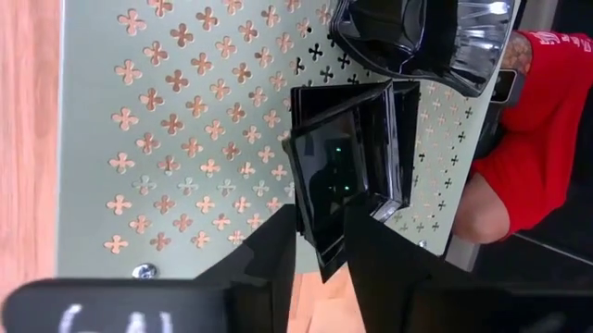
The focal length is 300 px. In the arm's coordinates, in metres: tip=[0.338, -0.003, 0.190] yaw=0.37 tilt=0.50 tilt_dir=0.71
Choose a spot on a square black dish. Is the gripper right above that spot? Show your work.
Square black dish: at (338, 171)
Going straight down, the gripper lands at: (284, 196)
Gap right in the image ≈ 0.020 m
Gap up in the image ≈ 0.013 m
Image right, in the arm's axes = (cos(yaw), sin(yaw)) = (cos(0.37), sin(0.37)) = (0.932, 0.362)
Image up, in the arm's axes = (-sin(yaw), cos(yaw)) = (-0.362, 0.932)
Move = gap right × image right + gap up × image up = 0.020 × (0.932, 0.362) + 0.013 × (-0.362, 0.932) = (0.014, 0.019) m
New position = tip + move = (0.338, -0.003) + (0.014, 0.019) = (0.352, 0.016) m
Length of the move = √(0.014² + 0.019²) = 0.024 m
Lined up (within 0.02 m)? 0.024 ≥ 0.02, so no
